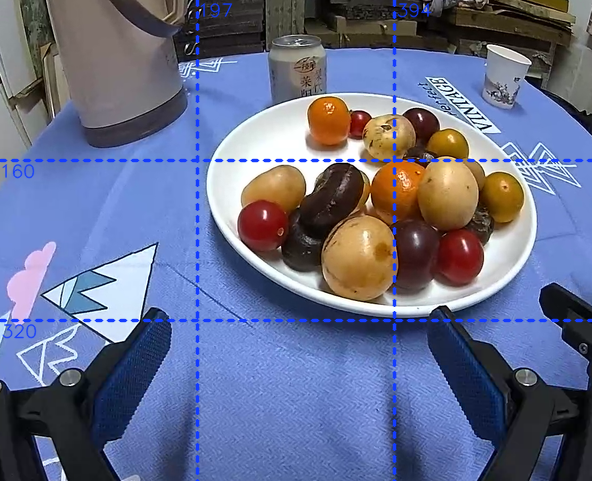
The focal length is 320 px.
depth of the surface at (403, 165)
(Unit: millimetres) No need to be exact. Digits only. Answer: 202
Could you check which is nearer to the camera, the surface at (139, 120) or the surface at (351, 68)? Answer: surface at (139, 120)
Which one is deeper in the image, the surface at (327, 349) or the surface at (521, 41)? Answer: surface at (521, 41)
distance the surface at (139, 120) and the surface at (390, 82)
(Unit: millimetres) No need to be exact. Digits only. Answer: 352
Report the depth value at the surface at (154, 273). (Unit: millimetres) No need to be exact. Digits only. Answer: 215
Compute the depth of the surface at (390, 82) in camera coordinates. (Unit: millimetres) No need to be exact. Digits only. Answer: 417
